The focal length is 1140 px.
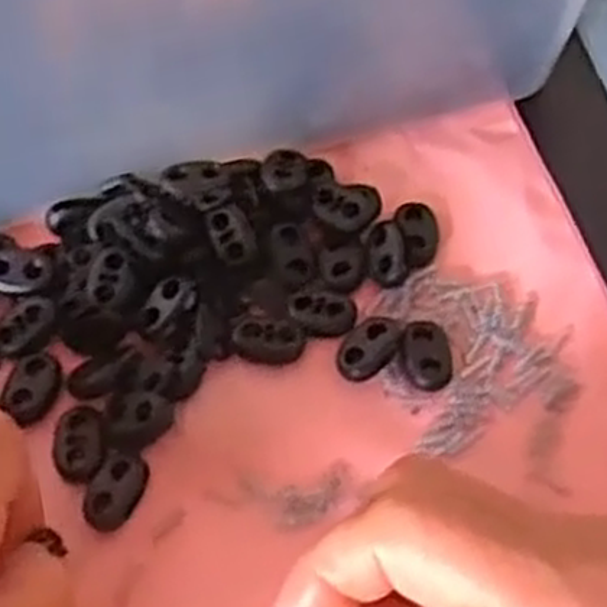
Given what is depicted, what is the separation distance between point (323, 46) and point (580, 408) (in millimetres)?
146

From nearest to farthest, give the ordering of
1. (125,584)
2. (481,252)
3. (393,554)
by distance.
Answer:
(393,554), (125,584), (481,252)

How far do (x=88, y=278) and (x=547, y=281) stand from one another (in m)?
0.139

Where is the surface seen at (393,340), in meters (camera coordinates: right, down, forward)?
(0.027, 0.011, 0.337)

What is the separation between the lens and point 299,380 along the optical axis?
0.338m

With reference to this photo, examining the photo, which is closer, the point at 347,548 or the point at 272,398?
the point at 347,548

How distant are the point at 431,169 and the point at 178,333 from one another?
99 millimetres

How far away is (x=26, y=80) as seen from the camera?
1.231 ft

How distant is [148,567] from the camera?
1.039ft

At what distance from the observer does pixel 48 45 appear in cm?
38.1

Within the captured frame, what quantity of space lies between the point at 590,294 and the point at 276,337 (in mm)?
96

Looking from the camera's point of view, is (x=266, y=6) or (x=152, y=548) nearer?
(x=152, y=548)

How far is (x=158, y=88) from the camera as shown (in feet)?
1.245

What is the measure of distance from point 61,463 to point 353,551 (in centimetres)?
11.2

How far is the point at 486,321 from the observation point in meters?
0.343

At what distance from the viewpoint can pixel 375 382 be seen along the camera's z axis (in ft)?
1.103

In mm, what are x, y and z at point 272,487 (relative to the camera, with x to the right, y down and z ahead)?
(-8, 51, 324)

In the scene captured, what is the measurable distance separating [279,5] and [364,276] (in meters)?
0.103

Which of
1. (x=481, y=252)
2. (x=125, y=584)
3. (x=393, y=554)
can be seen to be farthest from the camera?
(x=481, y=252)

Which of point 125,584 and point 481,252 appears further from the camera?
point 481,252

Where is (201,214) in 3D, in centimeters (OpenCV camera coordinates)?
(-3.1, -2.7, 34.4)

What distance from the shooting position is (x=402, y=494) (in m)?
0.247

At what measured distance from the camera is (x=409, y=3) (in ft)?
1.219
